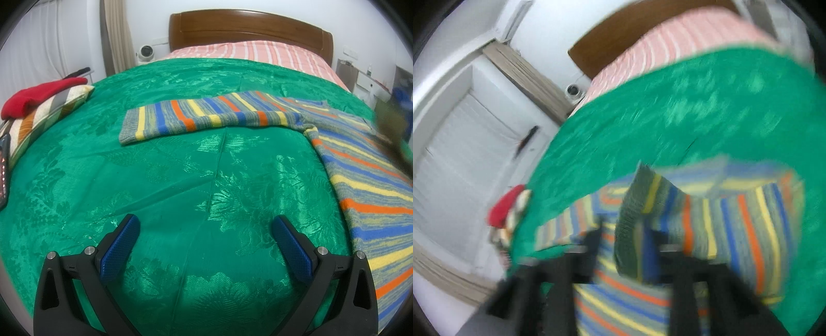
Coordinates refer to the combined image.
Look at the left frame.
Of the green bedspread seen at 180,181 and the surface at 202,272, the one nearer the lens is the surface at 202,272.
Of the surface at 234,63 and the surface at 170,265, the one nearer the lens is the surface at 170,265.
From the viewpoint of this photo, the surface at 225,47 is 117.7 cm away.
